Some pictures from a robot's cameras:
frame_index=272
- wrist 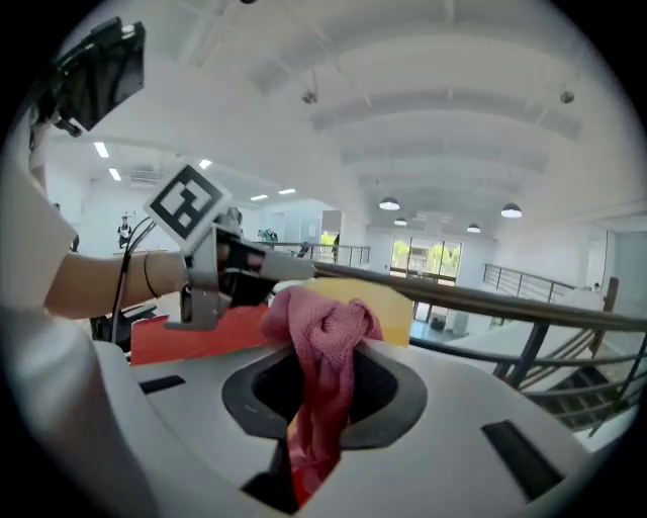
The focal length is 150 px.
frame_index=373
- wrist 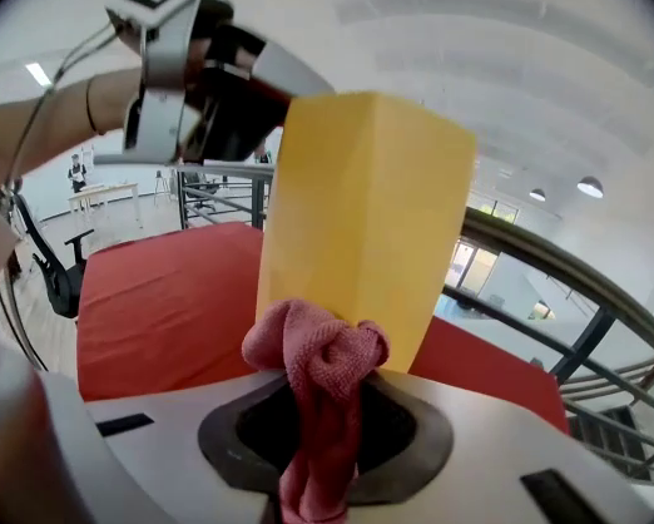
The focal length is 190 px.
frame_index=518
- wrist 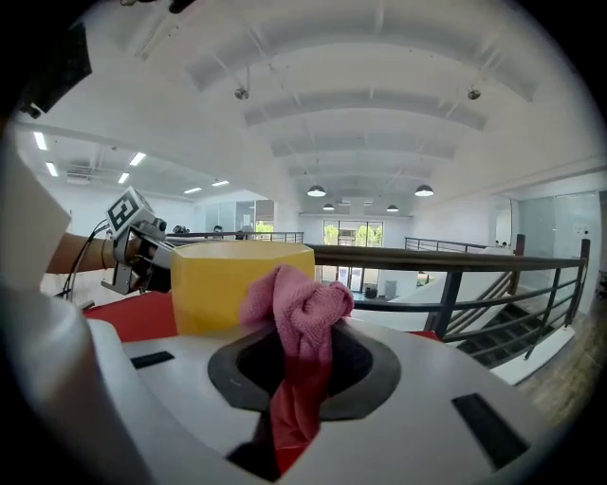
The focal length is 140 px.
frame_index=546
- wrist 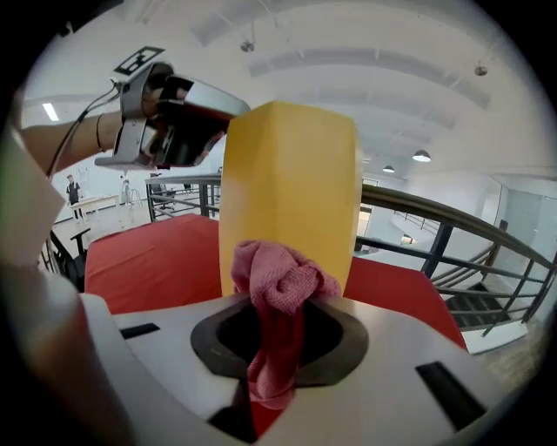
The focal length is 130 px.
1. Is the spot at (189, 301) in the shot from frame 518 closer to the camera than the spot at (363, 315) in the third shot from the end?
yes
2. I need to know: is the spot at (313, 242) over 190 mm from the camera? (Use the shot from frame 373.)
no
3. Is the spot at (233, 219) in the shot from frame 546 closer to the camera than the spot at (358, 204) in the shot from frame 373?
no
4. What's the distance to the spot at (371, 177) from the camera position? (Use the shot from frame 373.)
80 mm
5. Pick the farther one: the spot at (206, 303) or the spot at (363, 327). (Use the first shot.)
the spot at (206, 303)
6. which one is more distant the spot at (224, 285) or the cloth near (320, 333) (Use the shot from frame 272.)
the spot at (224, 285)
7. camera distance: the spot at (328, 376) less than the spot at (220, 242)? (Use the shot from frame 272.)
yes
